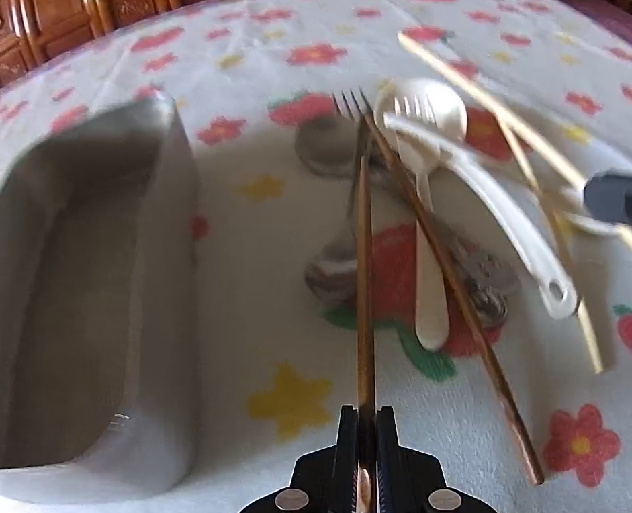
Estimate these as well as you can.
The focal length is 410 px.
Input: If I'm looking through this camera, how far away is point x=156, y=232? (Unit: centimeters) No need to be exact. Tell me briefly.
Output: Looks like 15 cm.
Input: Roughly how far is the empty metal tray at x=53, y=290 from the white fork at x=431, y=305 in the actual scene? (Unit: centimeters) No need to be exact. Answer in a sentence.
Output: It's about 21 cm.
Input: How much extra distance from the camera does the empty metal tray at x=53, y=290 have compared with the brown chopstick at x=365, y=263? (Unit: centimeters) No need to be exact. Tell me briefly.
Output: About 4 cm.
Input: what's the real distance point x=532, y=450 to the brown chopstick at x=365, y=263
(Unit: centimeters) No need to be exact. Tell me briefly.
Output: Roughly 10 cm.
Input: In this image, is the white fork at x=431, y=305 over 30 cm away from the camera?
Output: No.
Input: Camera distance of point x=392, y=237? (Unit: centimeters) No need to be exact. Tell me briefly.
Output: Somewhere near 20 cm.
